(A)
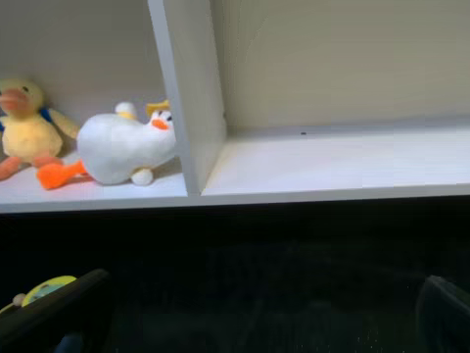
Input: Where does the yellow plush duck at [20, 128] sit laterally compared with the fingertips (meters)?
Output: 0.319 left
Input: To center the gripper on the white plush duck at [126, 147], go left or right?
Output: left
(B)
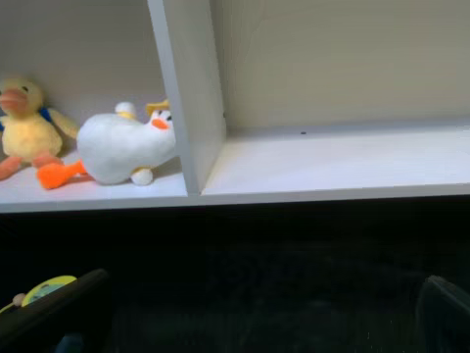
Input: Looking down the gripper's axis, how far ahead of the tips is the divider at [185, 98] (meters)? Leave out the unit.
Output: 0.222
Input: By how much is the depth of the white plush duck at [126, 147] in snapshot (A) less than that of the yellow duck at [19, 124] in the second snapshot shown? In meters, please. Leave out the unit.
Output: 0.077
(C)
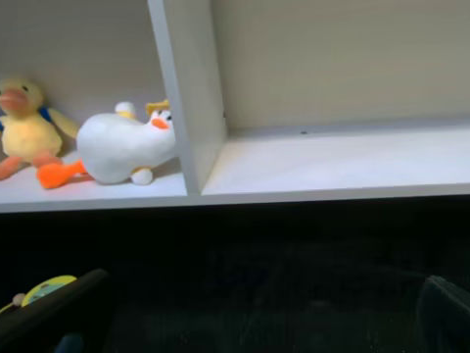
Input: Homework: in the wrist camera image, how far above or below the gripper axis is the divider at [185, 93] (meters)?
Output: 0.003 up
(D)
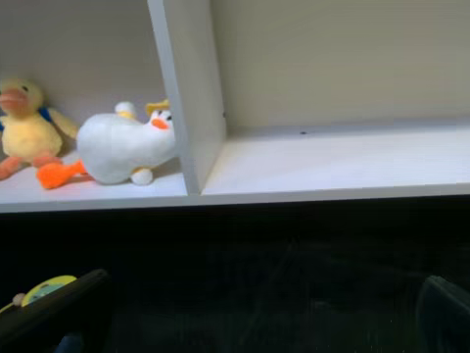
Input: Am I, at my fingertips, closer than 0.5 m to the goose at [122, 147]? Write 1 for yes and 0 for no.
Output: 1
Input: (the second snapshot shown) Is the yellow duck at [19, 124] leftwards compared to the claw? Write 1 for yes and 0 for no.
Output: 1
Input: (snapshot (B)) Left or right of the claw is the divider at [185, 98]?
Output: left
